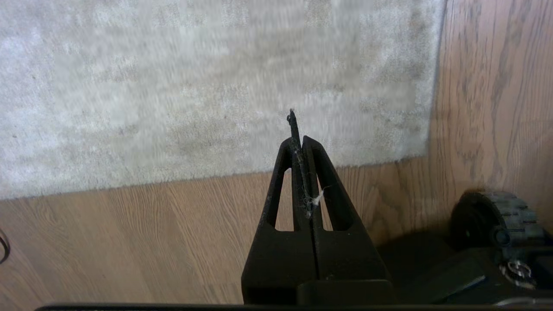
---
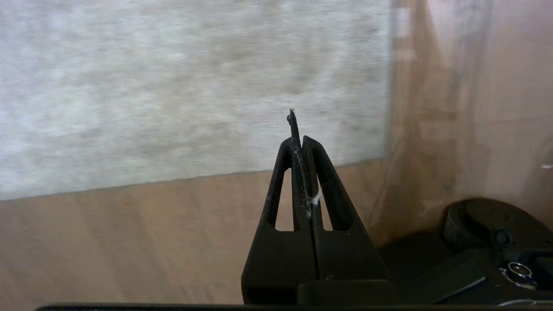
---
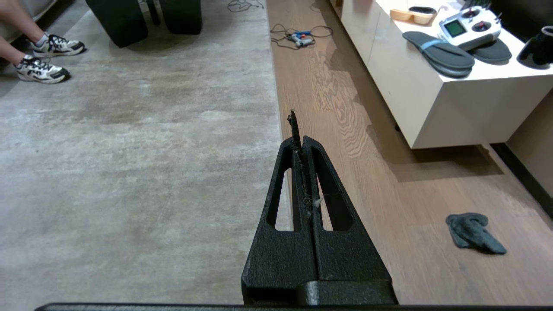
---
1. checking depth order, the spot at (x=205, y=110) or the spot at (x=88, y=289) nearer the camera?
The closer one is the spot at (x=88, y=289).
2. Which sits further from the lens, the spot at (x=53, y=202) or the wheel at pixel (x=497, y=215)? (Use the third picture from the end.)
The spot at (x=53, y=202) is the farther one.
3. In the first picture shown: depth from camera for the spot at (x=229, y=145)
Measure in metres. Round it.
About 0.49 m from the camera.
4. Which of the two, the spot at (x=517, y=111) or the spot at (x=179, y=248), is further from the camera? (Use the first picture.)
The spot at (x=179, y=248) is deeper.
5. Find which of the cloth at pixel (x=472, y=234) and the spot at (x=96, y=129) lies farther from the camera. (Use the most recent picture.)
The spot at (x=96, y=129), it's more distant.
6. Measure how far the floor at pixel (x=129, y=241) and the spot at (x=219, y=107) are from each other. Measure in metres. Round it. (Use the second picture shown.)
Roughly 0.38 m in a straight line.
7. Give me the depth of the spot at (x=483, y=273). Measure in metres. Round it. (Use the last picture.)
It's 0.83 m away.
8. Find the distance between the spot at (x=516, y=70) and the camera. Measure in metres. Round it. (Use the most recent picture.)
0.85 m or so.
